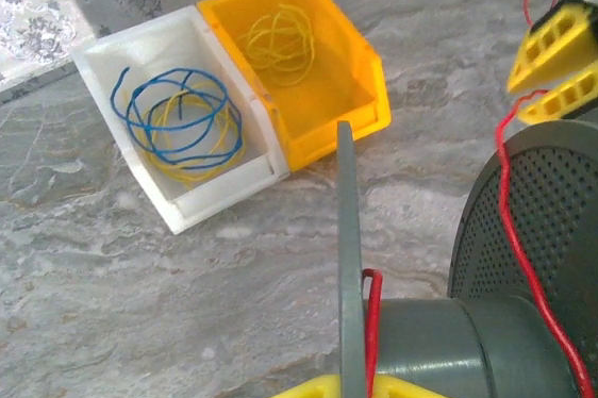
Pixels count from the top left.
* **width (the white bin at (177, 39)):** 0.12 metres
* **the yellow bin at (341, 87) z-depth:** 0.47 metres
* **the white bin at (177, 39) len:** 0.19 metres
